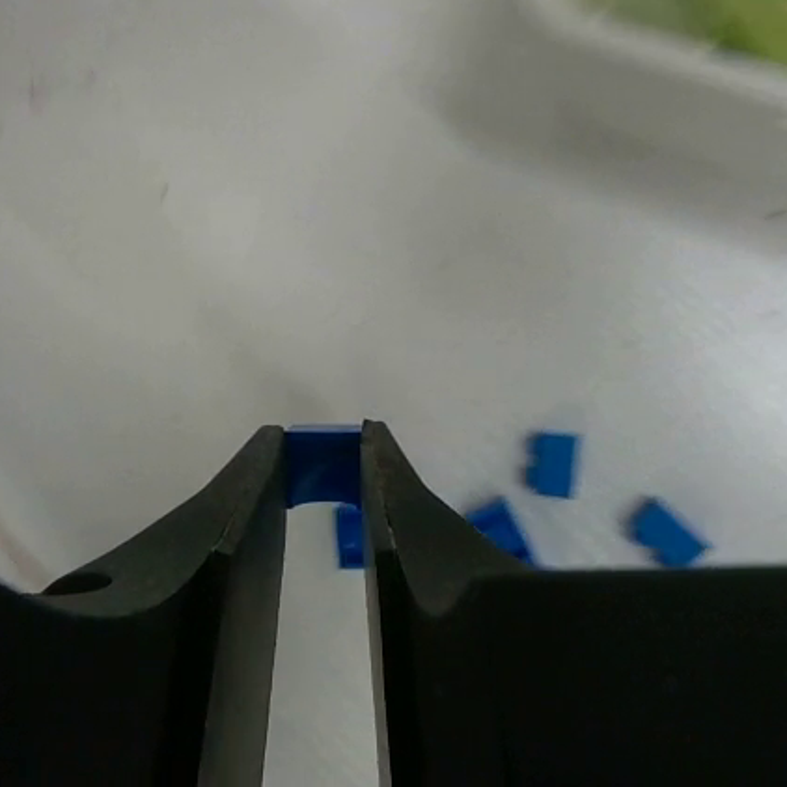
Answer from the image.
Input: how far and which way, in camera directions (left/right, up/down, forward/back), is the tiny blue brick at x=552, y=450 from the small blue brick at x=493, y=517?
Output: Right 14 millimetres, then up 18 millimetres, then back 4 millimetres
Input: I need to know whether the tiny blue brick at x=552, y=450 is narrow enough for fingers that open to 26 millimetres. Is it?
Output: Yes
